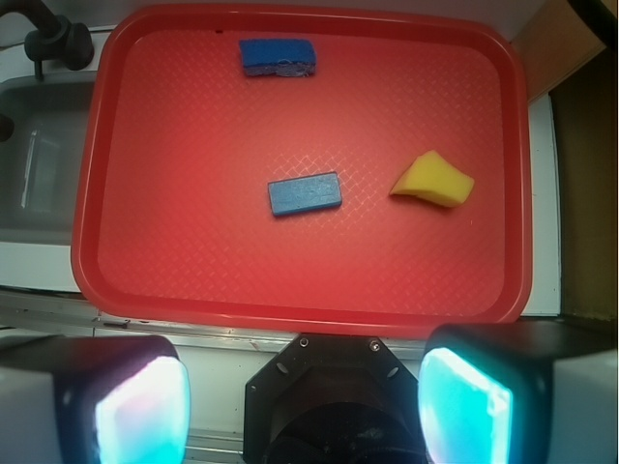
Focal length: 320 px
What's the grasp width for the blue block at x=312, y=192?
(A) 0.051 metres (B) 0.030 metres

B

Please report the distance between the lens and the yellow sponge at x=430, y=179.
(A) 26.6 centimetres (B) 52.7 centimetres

A

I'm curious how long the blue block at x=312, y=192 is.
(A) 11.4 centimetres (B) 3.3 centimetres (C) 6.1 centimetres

C

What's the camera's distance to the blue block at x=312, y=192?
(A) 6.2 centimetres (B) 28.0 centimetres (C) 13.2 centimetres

B

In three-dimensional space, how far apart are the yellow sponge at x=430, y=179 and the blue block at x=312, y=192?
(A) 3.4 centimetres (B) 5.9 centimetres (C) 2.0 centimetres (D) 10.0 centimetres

D

